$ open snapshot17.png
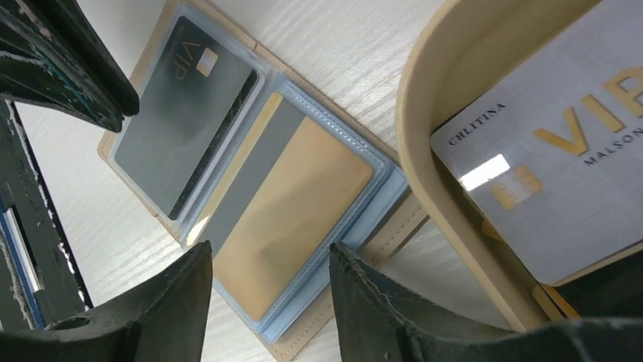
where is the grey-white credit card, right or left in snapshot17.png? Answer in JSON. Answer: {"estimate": "left"}
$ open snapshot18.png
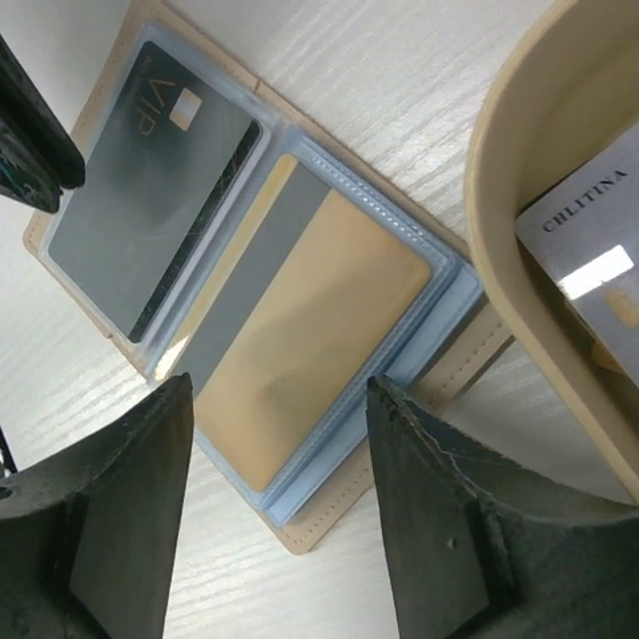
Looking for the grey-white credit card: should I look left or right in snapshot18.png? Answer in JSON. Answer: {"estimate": "left"}
